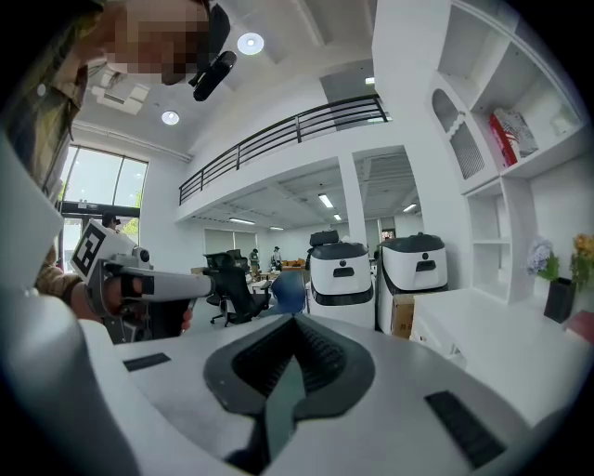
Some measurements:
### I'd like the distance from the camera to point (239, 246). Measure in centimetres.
567.2 cm

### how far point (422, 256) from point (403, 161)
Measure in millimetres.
2226 mm

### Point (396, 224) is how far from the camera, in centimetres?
489.3 cm

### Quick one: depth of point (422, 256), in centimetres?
82.4 cm

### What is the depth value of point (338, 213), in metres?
4.969 m

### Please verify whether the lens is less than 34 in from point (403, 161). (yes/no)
no

